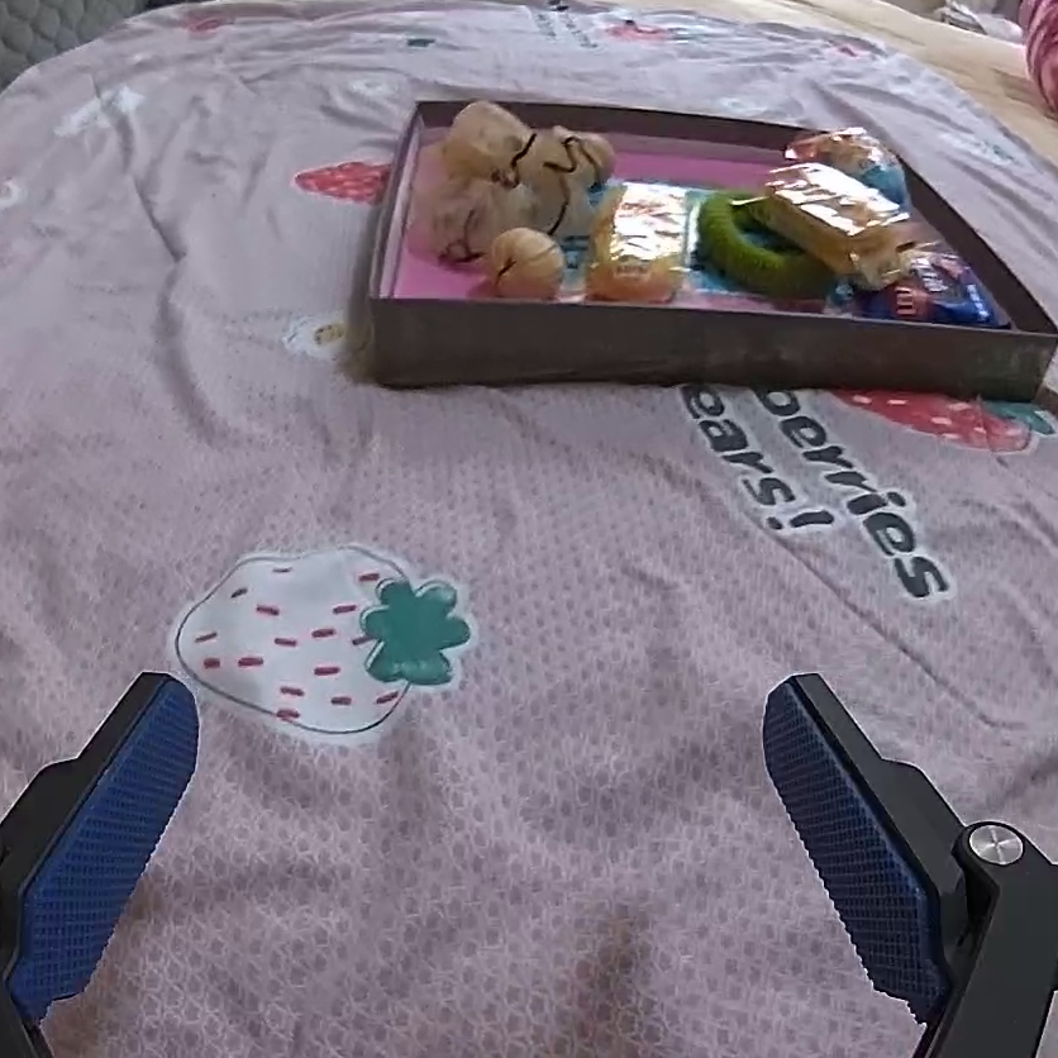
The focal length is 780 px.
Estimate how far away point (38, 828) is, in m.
0.071
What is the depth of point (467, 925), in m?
0.139
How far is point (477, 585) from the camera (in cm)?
21.0
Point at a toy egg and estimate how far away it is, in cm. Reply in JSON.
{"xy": [524, 265], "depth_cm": 30.4}
